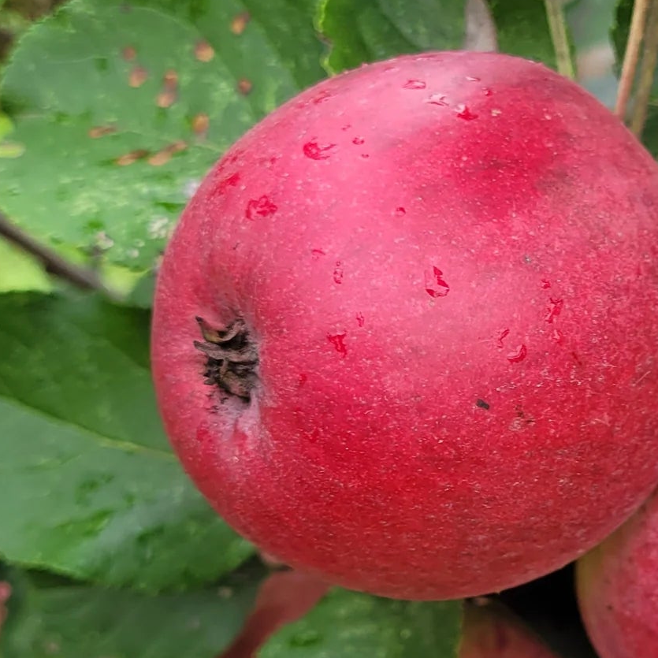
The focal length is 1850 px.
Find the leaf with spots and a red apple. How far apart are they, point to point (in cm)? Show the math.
Leaf with spots: pixel (53, 442), depth ≈ 28.1 cm
Red apple: pixel (431, 327), depth ≈ 21.5 cm
Difference across the image ≈ 6.4 cm
Depth difference = 28.1 - 21.5 = 6.6 cm
Distance = √(difference across the image² + depth difference²) = √(6.4² + 6.6²) = 9.2 cm
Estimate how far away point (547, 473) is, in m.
0.224
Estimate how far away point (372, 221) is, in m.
0.218
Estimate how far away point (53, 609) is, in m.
0.302
